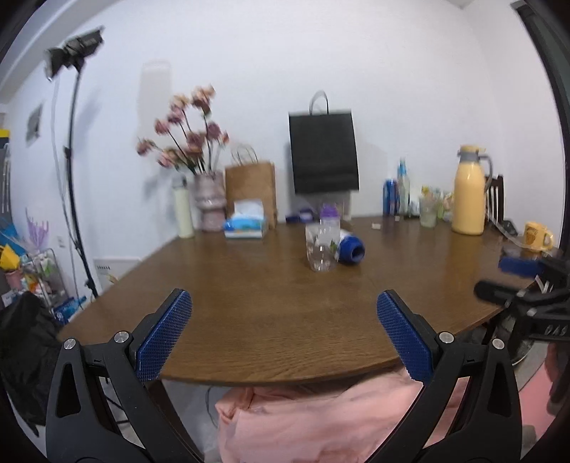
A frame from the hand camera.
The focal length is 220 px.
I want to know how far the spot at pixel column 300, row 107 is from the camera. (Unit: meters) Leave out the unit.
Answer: 0.855
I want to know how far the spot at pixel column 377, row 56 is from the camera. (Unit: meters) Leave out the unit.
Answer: 0.789
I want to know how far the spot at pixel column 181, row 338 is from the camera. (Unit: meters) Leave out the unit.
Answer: 0.253
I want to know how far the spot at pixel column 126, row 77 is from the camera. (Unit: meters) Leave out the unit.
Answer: 0.747
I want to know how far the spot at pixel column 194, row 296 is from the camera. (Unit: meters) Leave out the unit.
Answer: 0.367
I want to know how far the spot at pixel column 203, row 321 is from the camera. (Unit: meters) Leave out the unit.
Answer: 0.296
